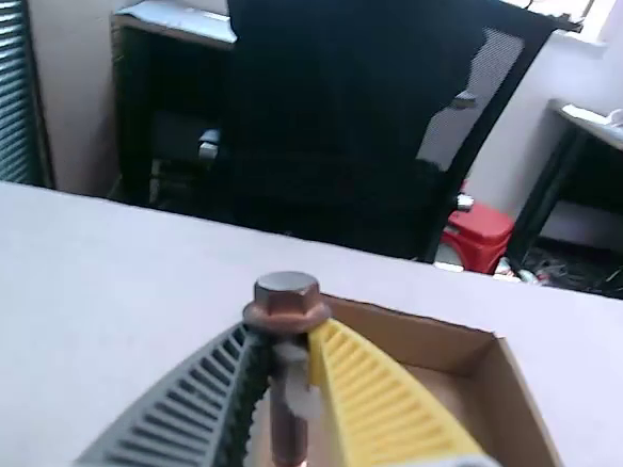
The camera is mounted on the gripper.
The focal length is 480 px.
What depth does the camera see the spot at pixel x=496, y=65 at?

72.3 centimetres

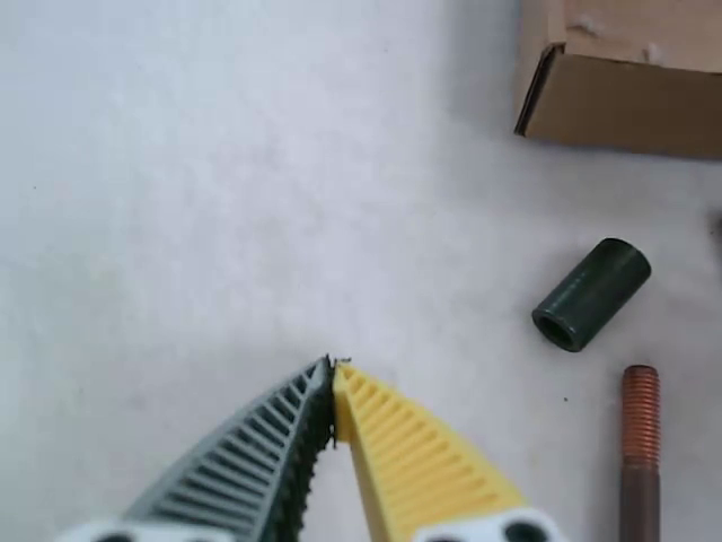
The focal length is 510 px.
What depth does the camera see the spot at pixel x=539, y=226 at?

17.4 centimetres

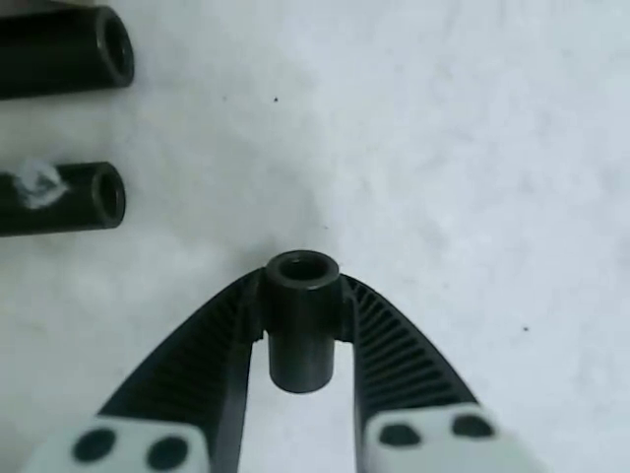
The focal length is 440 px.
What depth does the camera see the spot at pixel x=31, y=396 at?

15.2 centimetres

